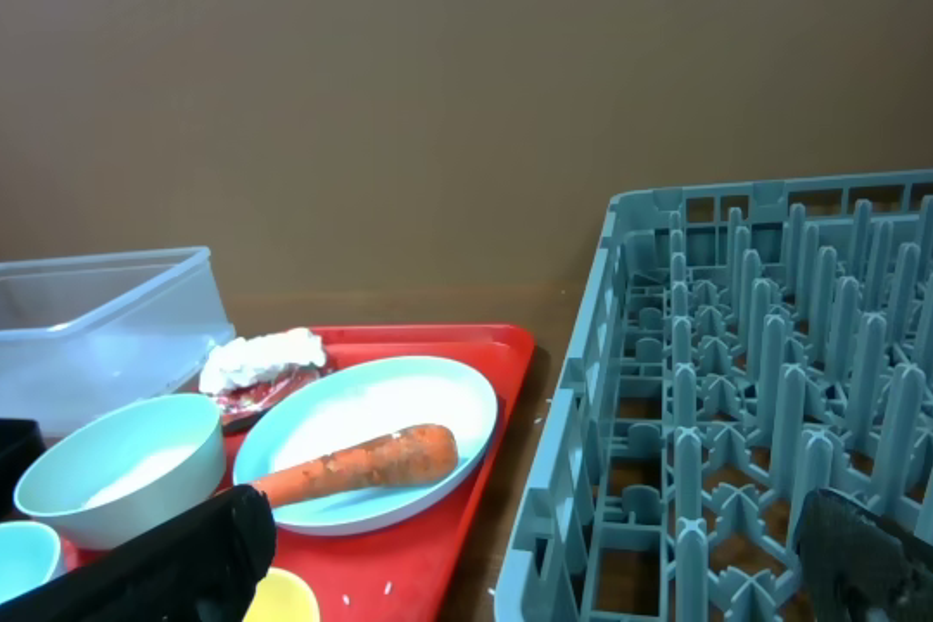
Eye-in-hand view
need to line up on the light-blue bowl at (25,560), how much each way
left by 11.0 inches, down by 7.1 inches
Do we move right or left to line up with the red tray at (405,555)?
left
What's the range from the camera to the light-blue bowl at (25,560)?
approx. 12.0 inches
